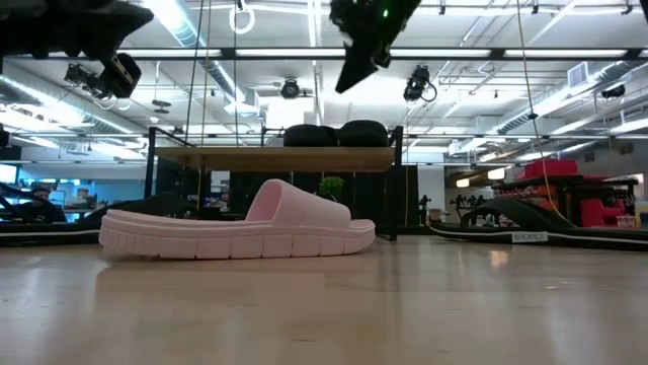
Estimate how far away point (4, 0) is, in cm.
36.0
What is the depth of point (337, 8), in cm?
49.2
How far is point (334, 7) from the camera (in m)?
0.493
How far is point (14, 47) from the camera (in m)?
0.371
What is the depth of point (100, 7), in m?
0.353
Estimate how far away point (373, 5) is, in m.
0.499
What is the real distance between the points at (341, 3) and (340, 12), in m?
0.019
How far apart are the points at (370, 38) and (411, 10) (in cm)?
11.2
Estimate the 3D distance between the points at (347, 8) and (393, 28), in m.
0.075
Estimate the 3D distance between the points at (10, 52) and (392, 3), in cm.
48.6
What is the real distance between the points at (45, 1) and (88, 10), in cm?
5.3
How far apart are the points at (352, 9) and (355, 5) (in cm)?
0.7
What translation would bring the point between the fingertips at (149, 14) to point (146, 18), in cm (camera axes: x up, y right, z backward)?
-0.5, -0.2, 0.2
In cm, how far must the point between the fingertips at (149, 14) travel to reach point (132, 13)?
1.7
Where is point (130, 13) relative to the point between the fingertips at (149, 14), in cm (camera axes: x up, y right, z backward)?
-0.4, -1.5, 1.1
